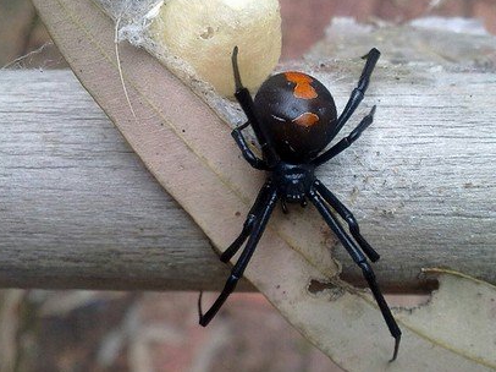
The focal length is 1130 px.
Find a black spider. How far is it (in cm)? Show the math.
Pixel: (293, 165)
Edge pixels: (291, 72), (391, 359)
Size in pixels = √((391 - 291)² + (359 - 72)²) = 304 px
Real size ≈ 3.3 cm
Distance = focal length × real size / size in pixels = 1130 × 3.3 / 304 = 12.3 cm
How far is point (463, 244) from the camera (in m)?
0.118
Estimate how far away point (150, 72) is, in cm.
11.8
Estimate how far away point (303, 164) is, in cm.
12.6
